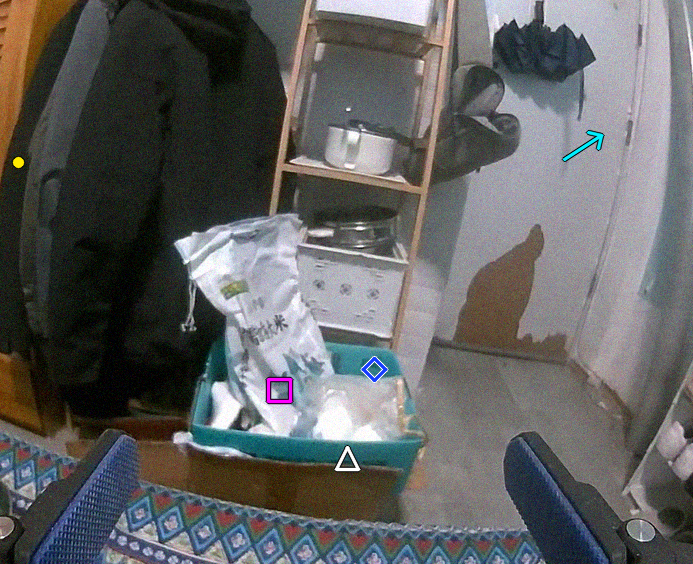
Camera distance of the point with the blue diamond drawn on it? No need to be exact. About 0.85 metres from the camera.
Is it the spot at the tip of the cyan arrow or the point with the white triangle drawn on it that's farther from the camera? the spot at the tip of the cyan arrow
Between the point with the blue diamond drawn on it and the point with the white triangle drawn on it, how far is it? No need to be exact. approx 0.26 metres
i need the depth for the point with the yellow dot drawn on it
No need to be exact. Somewhere near 0.59 metres.
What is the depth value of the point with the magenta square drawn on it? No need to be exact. Roughly 0.68 metres.
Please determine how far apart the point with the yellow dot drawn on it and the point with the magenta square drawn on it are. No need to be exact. About 0.62 metres.
